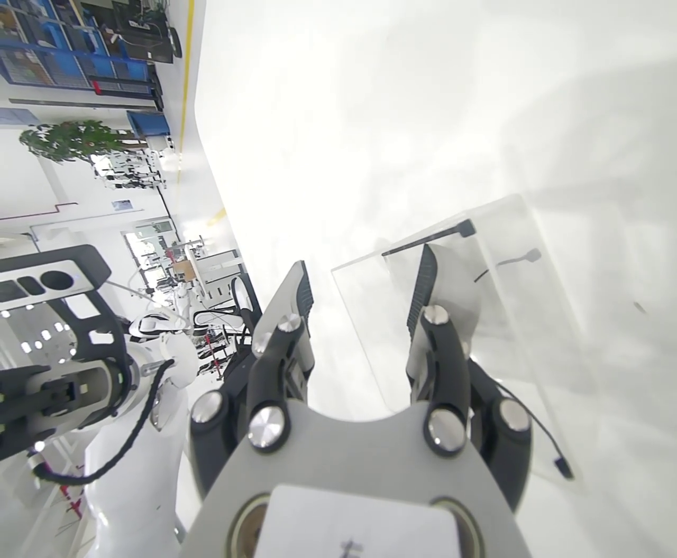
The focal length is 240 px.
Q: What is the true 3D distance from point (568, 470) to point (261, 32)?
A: 34.5 cm
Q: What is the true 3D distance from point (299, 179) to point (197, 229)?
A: 532.6 cm
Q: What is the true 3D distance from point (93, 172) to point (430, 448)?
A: 647.7 cm
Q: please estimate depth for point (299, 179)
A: 21.7 cm
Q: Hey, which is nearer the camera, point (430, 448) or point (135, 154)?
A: Point (430, 448)
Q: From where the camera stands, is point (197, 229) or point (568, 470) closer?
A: Point (568, 470)
